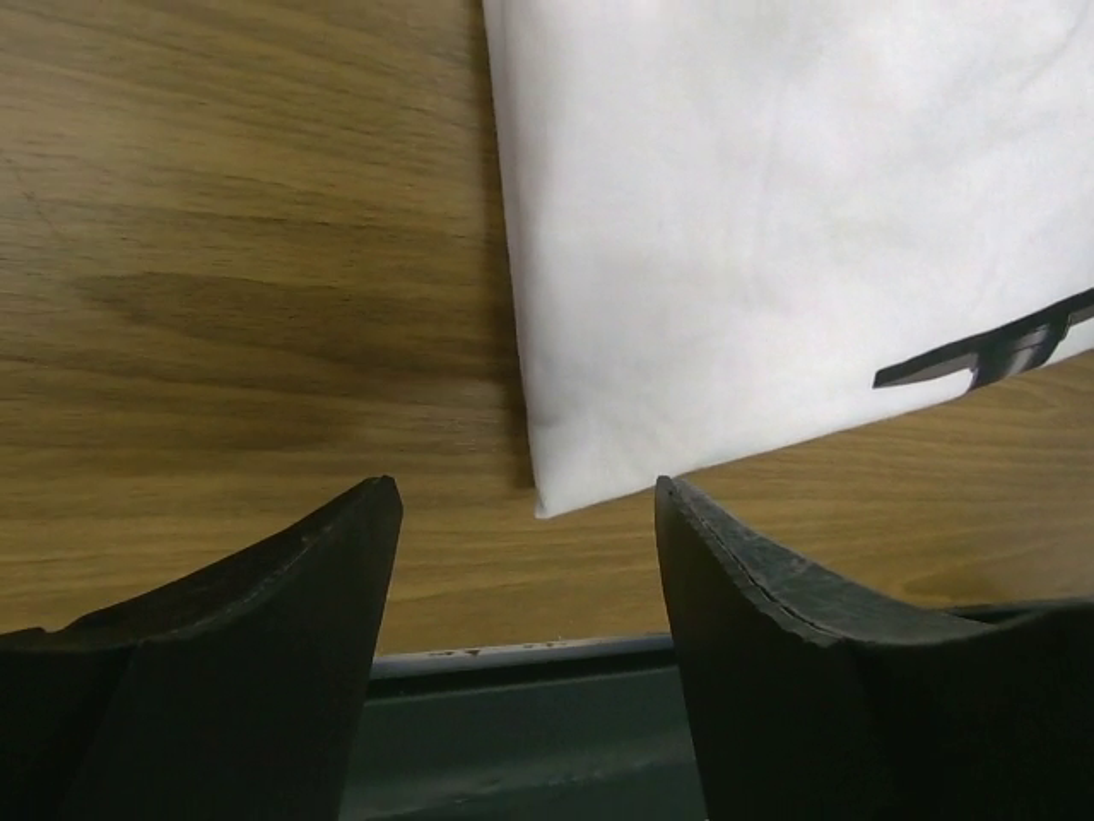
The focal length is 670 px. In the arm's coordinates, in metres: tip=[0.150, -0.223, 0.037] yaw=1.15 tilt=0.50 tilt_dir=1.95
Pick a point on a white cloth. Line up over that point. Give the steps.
White cloth: pixel (773, 197)
Going straight down, the gripper lands at: (486, 424)
Gap right in the image ~ 0.068 m
Gap up in the image ~ 0.056 m
Image right, in the arm's axes = (cos(yaw), sin(yaw)) = (cos(1.15), sin(1.15)) = (0.408, 0.913)
Image up, in the arm's axes = (-sin(yaw), cos(yaw)) = (-0.913, 0.408)
Move = gap right * image right + gap up * image up = 0.068 * (0.408, 0.913) + 0.056 * (-0.913, 0.408) = (-0.023, 0.085) m
Target = tip + move = (0.150, -0.223) + (-0.023, 0.085) = (0.127, -0.138) m
Length of the move = sqrt((-0.023)**2 + 0.085**2) = 0.088 m
Lined up before moving (within 0.02 m)? 0.088 >= 0.02, so no
